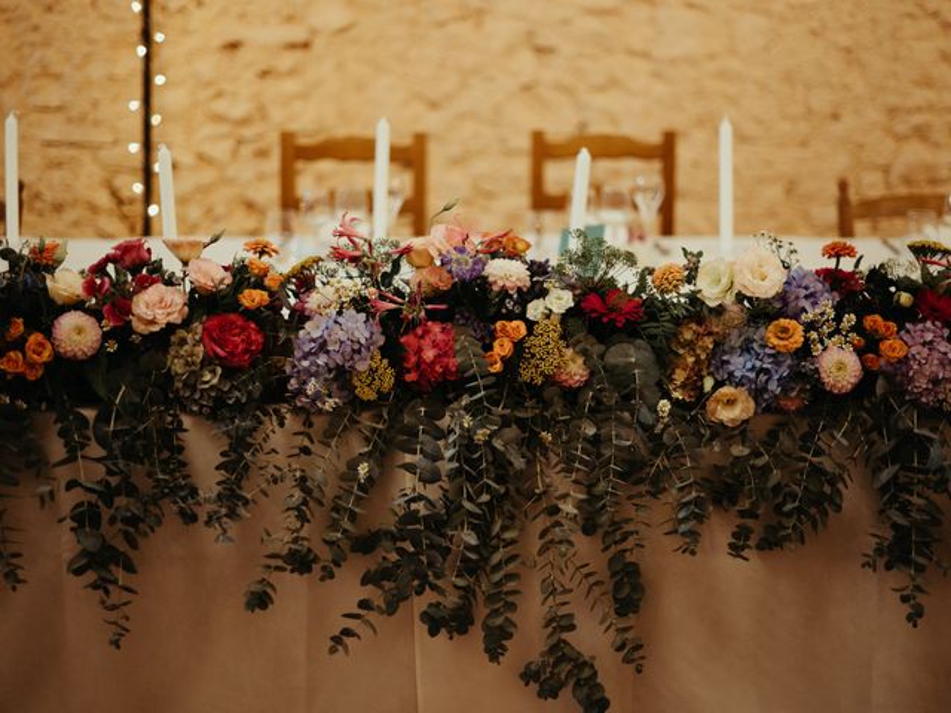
If I'm looking through this camera, how far away is the purple hydrangea near (330, 357), in cm? -> Depth: 183 centimetres.
Distance from camera: which is greater, the wooden chair near (357, 153) or the stemmed glass near (648, 199)? -> The wooden chair.
Depth difference? the white taper candle near (381, 178) vs. pixel (404, 379). [cm] -> 45 centimetres.
Say the depth of pixel (898, 122). [cm] -> Its depth is about 473 centimetres.
Straight-line distance, the purple hydrangea near (330, 357) to the white taper candle near (381, 178), in cm? -> About 58 centimetres apart.
Are the camera and pixel (170, 565) separated by more than 100 centimetres? -> yep
